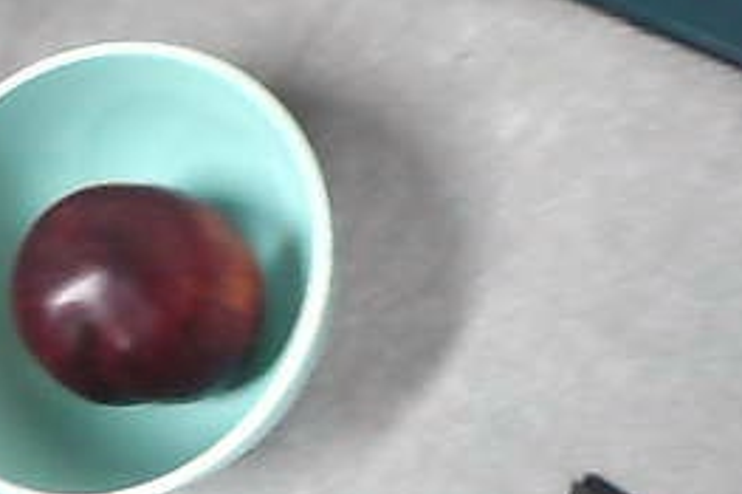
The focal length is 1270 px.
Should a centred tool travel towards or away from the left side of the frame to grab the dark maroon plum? Towards
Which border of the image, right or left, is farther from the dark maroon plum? Right
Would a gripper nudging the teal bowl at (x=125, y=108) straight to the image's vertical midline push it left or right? Right
